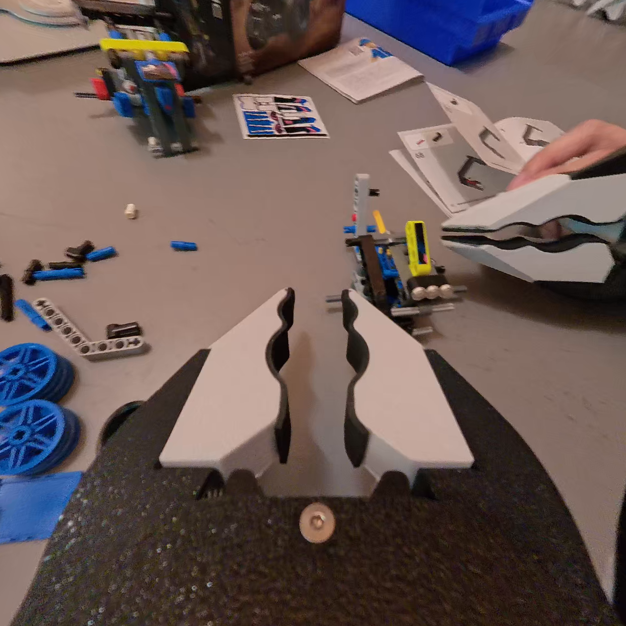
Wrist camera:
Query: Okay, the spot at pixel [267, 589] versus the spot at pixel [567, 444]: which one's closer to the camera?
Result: spot at pixel [267, 589]
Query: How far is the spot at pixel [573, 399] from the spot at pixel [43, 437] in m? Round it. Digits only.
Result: 0.29
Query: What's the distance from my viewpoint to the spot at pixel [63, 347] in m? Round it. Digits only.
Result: 0.16
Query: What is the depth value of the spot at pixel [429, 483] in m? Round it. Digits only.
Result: 0.06
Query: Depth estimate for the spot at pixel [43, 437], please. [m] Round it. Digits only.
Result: 0.13
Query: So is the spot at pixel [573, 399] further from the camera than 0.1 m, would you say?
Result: Yes
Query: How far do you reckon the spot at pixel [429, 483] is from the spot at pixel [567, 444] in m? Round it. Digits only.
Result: 0.17
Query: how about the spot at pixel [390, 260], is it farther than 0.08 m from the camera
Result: Yes
